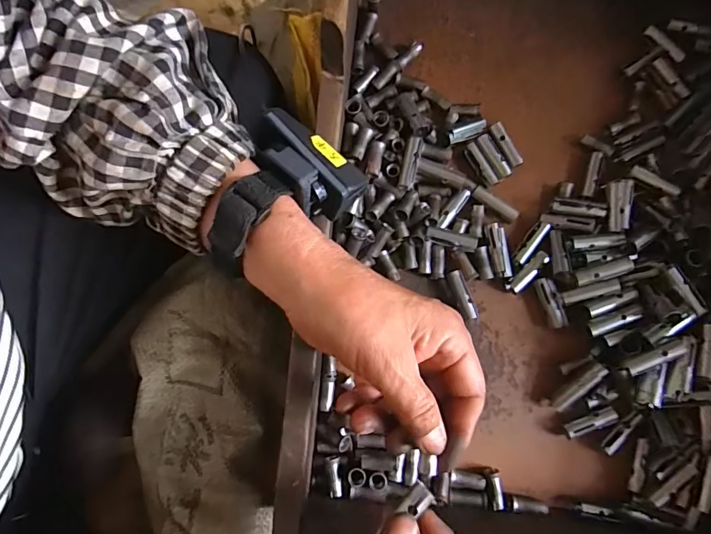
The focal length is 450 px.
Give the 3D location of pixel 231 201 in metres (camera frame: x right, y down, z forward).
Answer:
(-0.064, -0.034, 0.232)

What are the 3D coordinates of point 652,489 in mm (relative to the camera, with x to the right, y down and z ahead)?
(198, 148, 300)

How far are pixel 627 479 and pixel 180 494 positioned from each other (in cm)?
30.9

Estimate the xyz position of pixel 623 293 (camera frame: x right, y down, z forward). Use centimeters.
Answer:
(18.6, 1.9, 31.4)

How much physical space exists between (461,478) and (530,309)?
0.425 ft

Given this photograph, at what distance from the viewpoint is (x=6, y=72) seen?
0.732ft

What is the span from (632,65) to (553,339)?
0.22 metres

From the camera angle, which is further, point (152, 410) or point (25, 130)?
point (152, 410)

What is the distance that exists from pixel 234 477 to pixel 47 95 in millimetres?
260

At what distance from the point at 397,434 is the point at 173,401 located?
0.18 metres

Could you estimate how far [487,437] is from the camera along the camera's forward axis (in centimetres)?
32.6

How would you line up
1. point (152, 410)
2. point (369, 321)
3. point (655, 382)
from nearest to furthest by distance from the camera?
1. point (369, 321)
2. point (655, 382)
3. point (152, 410)

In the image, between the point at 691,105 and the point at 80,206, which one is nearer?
the point at 80,206

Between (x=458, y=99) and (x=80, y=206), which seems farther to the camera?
(x=458, y=99)

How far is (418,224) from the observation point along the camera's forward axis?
1.091ft

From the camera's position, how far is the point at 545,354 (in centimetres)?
32.9

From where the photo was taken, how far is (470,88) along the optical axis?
1.163 feet

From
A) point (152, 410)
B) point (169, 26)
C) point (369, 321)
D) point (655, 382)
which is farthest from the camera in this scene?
point (152, 410)

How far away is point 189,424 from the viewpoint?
0.33m

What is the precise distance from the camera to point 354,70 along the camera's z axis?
35.5 cm

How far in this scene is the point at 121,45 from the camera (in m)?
0.23

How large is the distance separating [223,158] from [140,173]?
4.5cm

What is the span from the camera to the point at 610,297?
313 millimetres
